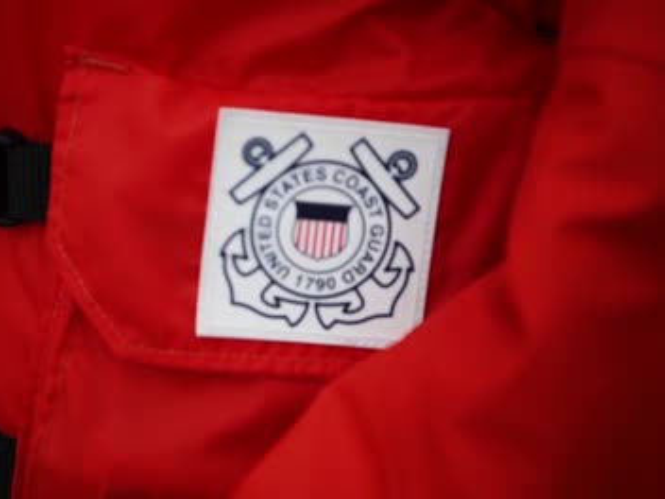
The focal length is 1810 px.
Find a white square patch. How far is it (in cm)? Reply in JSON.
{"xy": [318, 229], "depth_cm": 60.4}
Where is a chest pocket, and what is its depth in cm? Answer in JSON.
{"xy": [167, 206], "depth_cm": 60.3}
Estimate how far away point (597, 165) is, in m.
0.56
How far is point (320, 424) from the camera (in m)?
0.60
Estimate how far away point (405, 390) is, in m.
0.59
